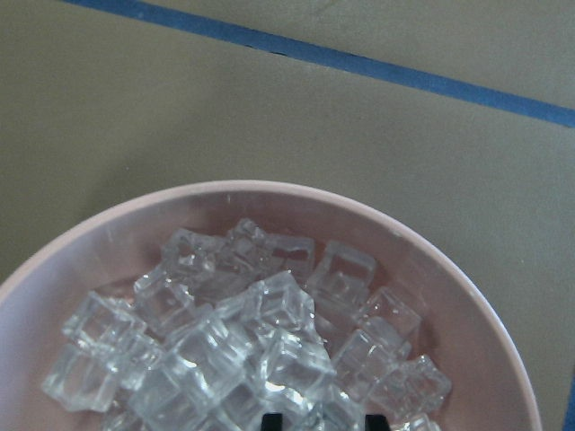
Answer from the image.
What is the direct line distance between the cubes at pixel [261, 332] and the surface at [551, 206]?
About 7.2 in.
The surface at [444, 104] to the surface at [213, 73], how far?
About 5.1 in.
